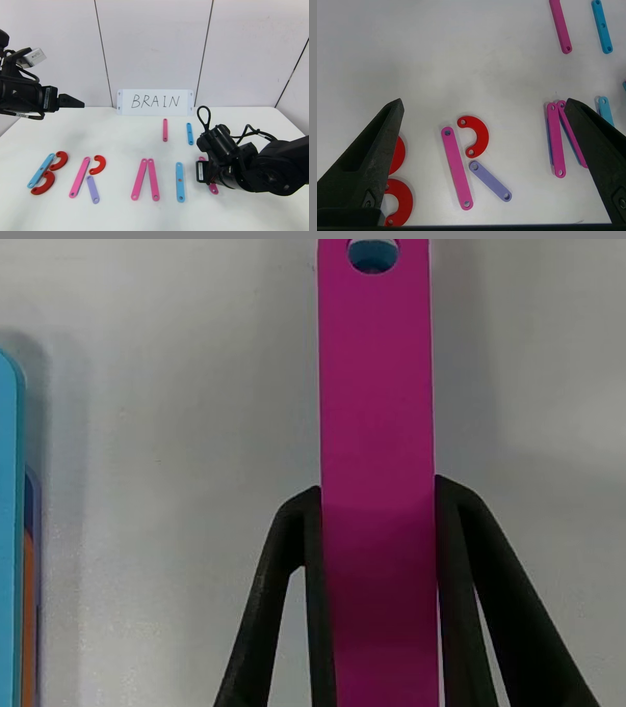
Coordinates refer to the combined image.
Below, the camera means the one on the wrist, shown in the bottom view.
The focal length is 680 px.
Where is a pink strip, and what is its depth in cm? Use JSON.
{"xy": [375, 361], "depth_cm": 11.9}
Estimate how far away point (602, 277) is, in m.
0.129
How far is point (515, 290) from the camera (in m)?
0.130
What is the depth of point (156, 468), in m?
0.139
